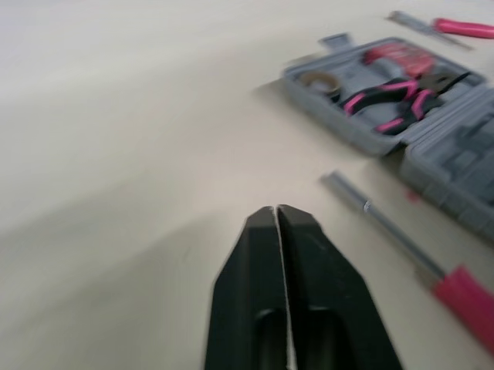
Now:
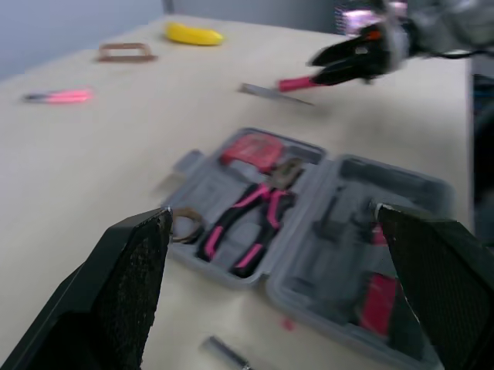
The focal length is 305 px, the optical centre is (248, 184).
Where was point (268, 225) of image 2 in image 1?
[411, 113]
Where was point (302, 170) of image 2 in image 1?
[455, 87]
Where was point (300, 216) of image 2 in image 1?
[448, 117]
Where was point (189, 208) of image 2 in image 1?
[329, 76]
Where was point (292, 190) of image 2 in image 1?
[442, 96]
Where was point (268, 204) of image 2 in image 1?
[414, 99]
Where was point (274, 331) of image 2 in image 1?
[398, 194]
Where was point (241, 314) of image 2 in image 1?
[366, 170]
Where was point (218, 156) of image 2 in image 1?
[364, 50]
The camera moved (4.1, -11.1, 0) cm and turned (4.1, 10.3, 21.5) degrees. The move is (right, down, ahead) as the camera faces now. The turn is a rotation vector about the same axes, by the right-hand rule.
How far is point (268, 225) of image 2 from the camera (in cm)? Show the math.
Same point in image 1: (411, 113)
Lens distortion: small
With the camera's turn undone = (411, 113) rotated by (-4.1, -10.3, -21.5) degrees = (316, 99)
Parallax in y = 99 - 225 = -126 px
Pixels from centre = 99 - 184 = -85 px
Depth = (focal length * move down - pixels from centre * move ahead) / parallax = (305 * (-11.1) - (-85) * 0) / (-126) = (-3385.5 - 0) / (-126) = -3385.5 / (-126) = 26.9 cm
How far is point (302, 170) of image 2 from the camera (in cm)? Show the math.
Same point in image 1: (455, 87)
Lens distortion: small
With the camera's turn undone = (455, 87) rotated by (-4.1, -10.3, -21.5) degrees = (341, 65)
Parallax in y = 65 - 170 = -105 px
Pixels from centre = 65 - 184 = -119 px
Depth = (focal length * move down - pixels from centre * move ahead) / parallax = (305 * (-11.1) - (-119) * 0) / (-105) = (-3385.5 - 0) / (-105) = -3385.5 / (-105) = 32.2 cm
